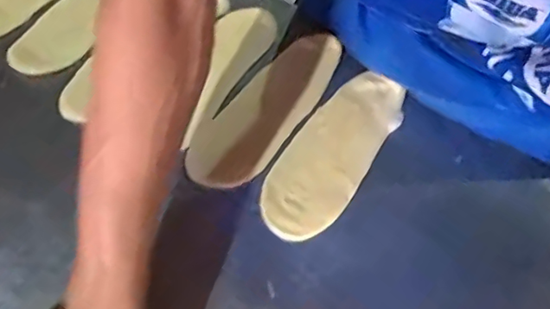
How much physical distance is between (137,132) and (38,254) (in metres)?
0.180

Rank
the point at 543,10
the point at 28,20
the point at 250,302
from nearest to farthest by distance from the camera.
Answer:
the point at 543,10 < the point at 250,302 < the point at 28,20

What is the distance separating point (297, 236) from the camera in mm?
469

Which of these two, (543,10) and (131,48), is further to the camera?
(131,48)

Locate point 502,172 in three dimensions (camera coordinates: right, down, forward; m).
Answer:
(0.214, 0.017, 0.514)

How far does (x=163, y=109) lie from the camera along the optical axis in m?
0.357

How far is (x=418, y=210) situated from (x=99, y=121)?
0.975ft

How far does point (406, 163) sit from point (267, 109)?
14.1cm

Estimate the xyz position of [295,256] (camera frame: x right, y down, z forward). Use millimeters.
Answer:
(17, 88, 469)

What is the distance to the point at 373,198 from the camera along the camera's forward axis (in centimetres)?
49.8

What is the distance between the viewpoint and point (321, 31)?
56.5cm

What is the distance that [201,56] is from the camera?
37.2 cm

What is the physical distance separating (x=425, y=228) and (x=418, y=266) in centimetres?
3.6

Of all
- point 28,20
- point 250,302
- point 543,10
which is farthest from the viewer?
point 28,20

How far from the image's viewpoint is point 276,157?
1.648 feet

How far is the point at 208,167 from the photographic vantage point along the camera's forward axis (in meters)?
0.486

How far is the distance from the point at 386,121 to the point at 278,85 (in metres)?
0.111

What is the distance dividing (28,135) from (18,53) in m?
0.088

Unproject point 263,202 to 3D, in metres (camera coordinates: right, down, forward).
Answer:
(-0.010, 0.042, 0.480)

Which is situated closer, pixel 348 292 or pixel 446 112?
pixel 348 292

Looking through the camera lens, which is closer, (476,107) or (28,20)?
(476,107)

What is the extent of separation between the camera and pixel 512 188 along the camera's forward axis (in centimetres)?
50.9

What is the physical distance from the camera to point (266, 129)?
0.513 metres
